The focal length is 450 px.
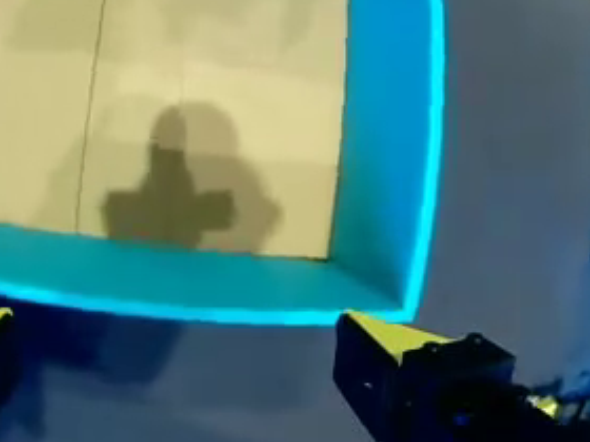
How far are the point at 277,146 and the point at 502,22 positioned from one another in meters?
0.301

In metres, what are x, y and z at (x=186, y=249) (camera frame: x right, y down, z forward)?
(-0.086, 0.024, 0.353)

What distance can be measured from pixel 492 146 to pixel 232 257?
291 millimetres

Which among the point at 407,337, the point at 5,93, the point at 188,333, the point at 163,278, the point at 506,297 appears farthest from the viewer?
the point at 506,297

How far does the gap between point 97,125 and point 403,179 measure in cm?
23.2

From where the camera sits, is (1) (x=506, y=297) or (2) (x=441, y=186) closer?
(2) (x=441, y=186)

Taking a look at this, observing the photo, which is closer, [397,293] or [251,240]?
[397,293]

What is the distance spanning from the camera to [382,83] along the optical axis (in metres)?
0.313

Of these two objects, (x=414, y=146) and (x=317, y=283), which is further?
(x=317, y=283)

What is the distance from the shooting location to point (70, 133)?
0.312m

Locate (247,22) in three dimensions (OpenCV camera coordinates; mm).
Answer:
(-34, -163, 340)

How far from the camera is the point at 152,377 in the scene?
14.49 inches

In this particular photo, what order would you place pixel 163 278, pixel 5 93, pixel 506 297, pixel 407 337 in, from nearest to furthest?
pixel 407 337 → pixel 163 278 → pixel 5 93 → pixel 506 297

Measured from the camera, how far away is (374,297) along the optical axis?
0.932 ft

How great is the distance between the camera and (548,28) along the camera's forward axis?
449 mm

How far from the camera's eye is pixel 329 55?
1.201ft

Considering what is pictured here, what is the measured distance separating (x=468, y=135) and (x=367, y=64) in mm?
154

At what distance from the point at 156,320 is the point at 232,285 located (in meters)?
0.123

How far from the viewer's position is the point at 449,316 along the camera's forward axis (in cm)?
45.0

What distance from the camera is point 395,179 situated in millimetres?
292

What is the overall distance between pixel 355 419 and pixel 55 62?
0.444m

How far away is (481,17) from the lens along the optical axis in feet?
1.361

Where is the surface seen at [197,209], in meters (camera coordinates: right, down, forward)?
(-0.078, -0.009, 0.352)
